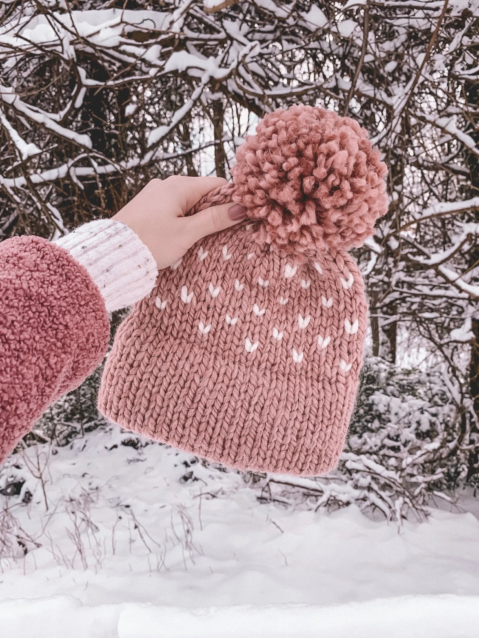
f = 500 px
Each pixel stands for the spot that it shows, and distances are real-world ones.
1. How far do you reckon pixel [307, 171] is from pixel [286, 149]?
2.6 centimeters
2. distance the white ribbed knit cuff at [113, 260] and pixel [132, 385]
13.6 centimeters
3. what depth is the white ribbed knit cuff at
43.9 centimeters
